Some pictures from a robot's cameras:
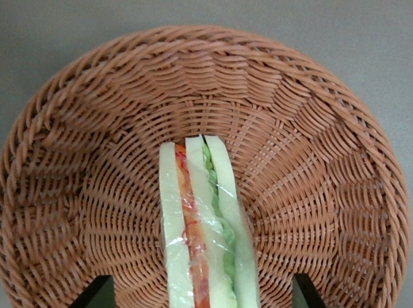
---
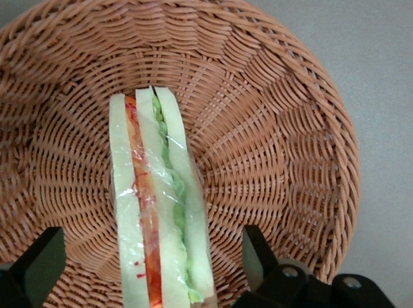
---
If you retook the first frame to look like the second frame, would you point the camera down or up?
down

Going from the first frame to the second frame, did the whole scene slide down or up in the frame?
up

